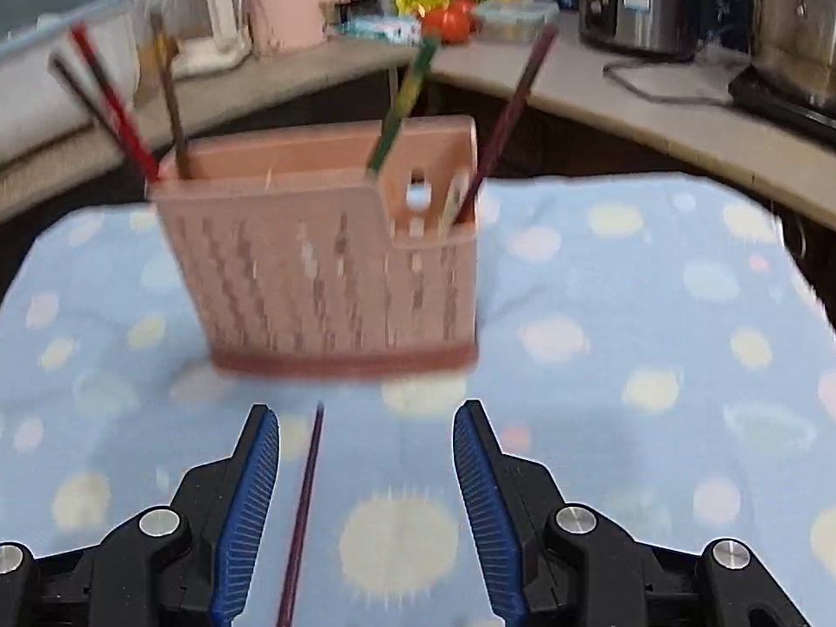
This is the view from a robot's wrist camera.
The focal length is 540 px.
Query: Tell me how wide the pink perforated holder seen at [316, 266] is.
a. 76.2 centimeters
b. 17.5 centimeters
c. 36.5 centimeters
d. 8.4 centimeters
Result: b.
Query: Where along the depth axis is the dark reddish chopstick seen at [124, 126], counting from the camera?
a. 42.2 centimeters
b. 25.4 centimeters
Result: b.
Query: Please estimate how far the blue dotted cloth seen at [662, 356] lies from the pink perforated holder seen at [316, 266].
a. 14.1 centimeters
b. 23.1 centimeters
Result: b.
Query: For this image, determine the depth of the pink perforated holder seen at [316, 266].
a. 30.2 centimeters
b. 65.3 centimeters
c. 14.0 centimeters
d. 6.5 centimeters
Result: a.
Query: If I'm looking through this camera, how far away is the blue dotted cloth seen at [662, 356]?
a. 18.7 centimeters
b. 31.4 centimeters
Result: b.
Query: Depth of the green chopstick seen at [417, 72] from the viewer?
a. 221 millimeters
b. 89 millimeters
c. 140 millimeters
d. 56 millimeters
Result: a.
